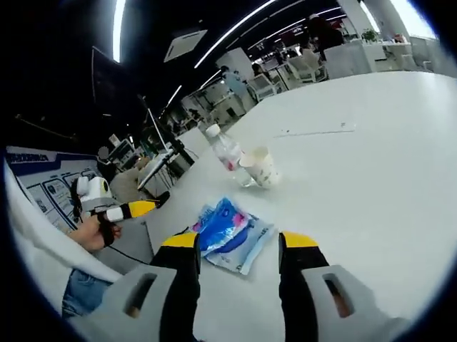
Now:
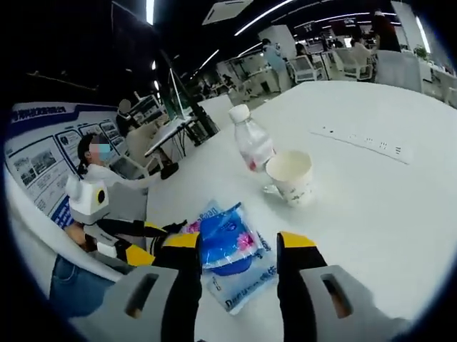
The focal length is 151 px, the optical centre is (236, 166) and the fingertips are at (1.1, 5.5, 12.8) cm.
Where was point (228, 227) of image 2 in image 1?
[223, 212]
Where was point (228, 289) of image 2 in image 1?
[235, 259]
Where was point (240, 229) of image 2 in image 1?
[232, 212]
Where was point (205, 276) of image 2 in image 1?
[214, 258]
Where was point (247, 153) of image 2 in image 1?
[224, 157]
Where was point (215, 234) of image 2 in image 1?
[213, 220]
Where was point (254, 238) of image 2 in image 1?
[244, 214]
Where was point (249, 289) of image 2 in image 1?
[251, 249]
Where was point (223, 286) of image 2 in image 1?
[230, 258]
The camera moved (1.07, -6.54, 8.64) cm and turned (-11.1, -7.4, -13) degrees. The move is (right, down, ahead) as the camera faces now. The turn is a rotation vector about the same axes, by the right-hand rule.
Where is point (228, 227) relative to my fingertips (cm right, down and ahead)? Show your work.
Match in image 1: (223, 212)
Lens distortion: small
Corrected for the turn = (223, 212) rotated by (11.1, 7.4, 13) degrees = (236, 180)
Shift in y = 180 − 227 = -47 px
Pixels from centre = 180 − 166 = 14 px
Depth = (focal length × move down − pixels from centre × move ahead) ÷ shift = (151 × (-6.54) − 14 × 8.64) ÷ (-47) = (-987.54 − 120.96) ÷ (-47) = -1108.5 ÷ (-47) = 23.6 cm
Right of the camera ≈ -1.2 cm
Down from the camera ≈ 10.2 cm
From the fingertips = (right, down, depth) − fingertips = (-1.2, 10.2, 23.6) − (1.1, 5.5, 12.8) = (-2.3, 4.7, 10.8) cm
Is that point where the fingertips would close? no
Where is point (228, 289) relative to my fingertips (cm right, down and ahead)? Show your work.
Match in image 1: (235, 259)
Lens distortion: too large to triangulate
Depth ≈ 16.3 cm
Right of the camera ≈ -1.1 cm
Down from the camera ≈ 17.8 cm
From the fingertips = (right, down, depth) − fingertips = (-1.1, 17.8, 16.3) − (1.1, 5.5, 12.8) = (-2.2, 12.3, 3.5) cm
Is that point where the fingertips would close? no
